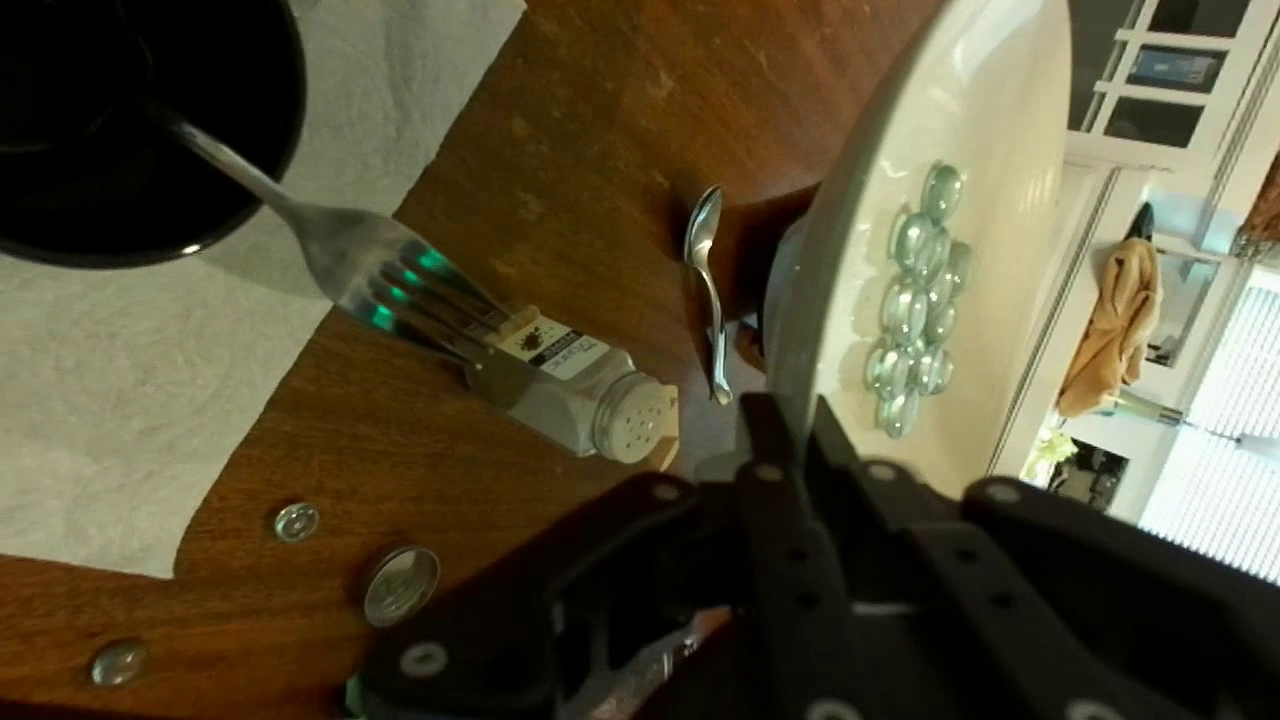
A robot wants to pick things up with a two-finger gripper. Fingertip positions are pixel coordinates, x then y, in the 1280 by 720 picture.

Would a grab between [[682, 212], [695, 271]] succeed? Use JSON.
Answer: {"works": false, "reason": "too_narrow"}

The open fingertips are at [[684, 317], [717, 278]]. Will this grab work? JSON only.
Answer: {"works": true}

